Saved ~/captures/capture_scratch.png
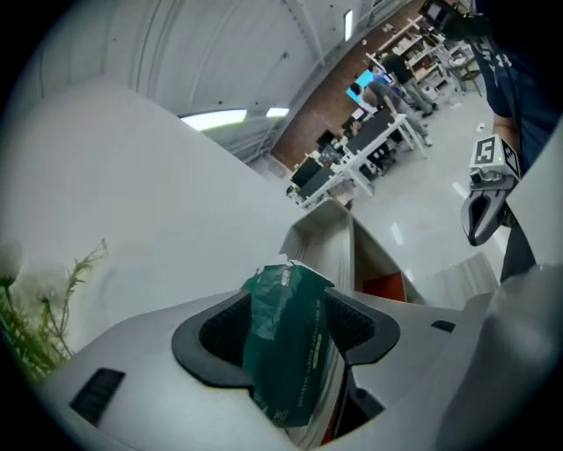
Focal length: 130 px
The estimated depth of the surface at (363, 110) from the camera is 2.63 metres.
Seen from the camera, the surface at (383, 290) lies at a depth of 0.32 metres.
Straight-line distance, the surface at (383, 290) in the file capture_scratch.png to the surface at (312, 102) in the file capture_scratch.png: 5.00 metres.
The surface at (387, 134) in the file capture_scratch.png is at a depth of 1.39 metres.
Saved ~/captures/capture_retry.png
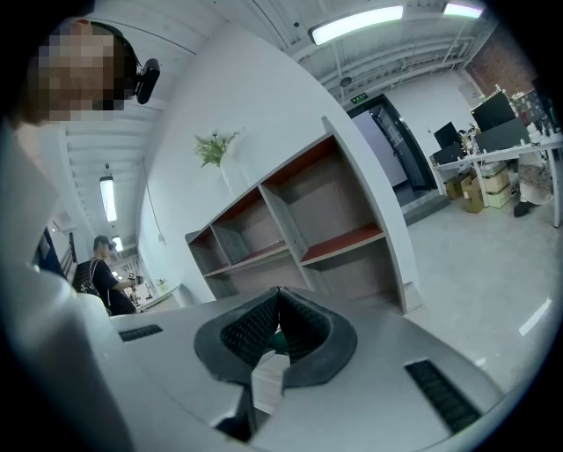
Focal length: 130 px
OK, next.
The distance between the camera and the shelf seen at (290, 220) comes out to 0.45 metres.
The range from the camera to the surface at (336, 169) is 0.40 metres.
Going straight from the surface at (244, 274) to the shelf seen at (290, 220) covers 0.44 metres.
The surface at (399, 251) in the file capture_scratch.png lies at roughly 1.18 metres from the camera.
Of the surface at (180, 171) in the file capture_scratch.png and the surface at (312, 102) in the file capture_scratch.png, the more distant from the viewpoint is the surface at (312, 102) in the file capture_scratch.png.
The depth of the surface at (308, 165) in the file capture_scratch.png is 2.16 metres.
